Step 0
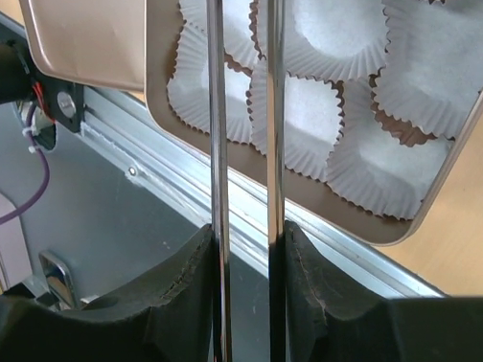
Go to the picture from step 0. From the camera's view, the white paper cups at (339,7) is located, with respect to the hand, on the right.
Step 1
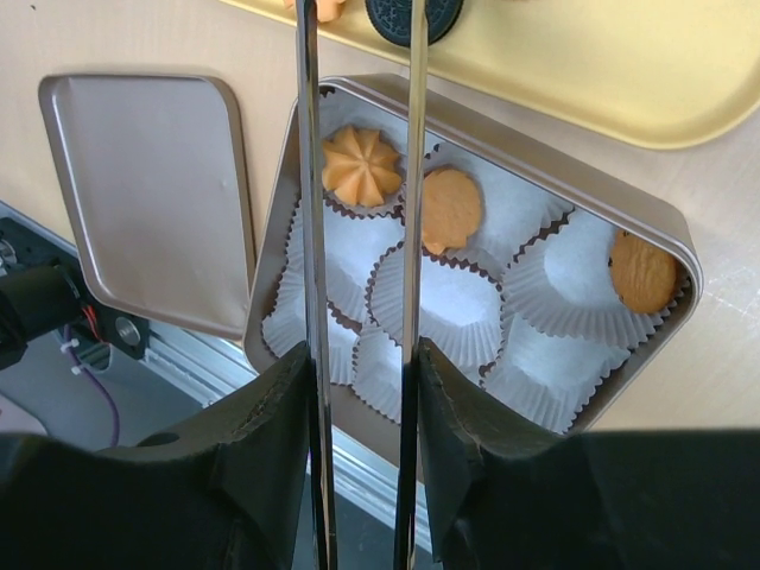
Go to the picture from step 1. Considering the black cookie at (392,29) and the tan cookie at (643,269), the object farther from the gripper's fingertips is the black cookie.
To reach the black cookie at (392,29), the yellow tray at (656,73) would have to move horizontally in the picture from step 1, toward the left.
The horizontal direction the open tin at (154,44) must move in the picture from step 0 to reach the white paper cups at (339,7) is right.
